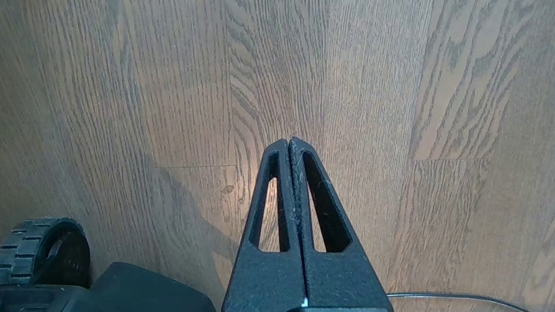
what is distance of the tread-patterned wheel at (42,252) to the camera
16 inches.
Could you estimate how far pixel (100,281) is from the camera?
18 inches.
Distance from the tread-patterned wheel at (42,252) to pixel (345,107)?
18 inches.
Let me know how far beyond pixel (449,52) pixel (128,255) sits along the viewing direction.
4 inches.
